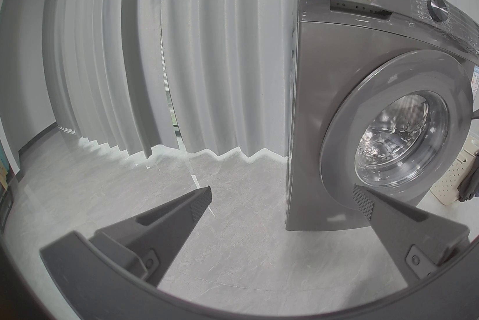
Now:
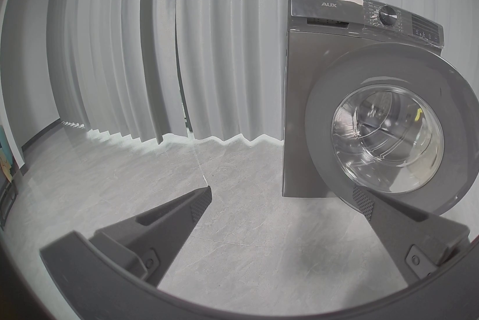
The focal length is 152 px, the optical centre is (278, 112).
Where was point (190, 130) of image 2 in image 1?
[181, 142]
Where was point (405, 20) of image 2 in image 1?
[454, 17]
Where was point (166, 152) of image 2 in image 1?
[157, 166]
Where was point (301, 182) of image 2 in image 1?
[309, 217]
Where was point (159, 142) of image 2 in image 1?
[148, 155]
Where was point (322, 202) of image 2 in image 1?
[332, 235]
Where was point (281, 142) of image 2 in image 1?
[284, 158]
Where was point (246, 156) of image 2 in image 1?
[243, 174]
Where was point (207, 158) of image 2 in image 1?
[199, 176]
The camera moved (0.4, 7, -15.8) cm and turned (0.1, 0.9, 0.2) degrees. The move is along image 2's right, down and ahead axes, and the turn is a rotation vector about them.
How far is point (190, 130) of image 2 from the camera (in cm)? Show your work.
Match in image 1: (181, 142)
Lens distortion: too large to triangulate
Depth ≈ 112.5 cm
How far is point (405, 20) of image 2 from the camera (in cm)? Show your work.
Match in image 1: (454, 17)
Lens distortion: too large to triangulate
Depth ≈ 35.0 cm
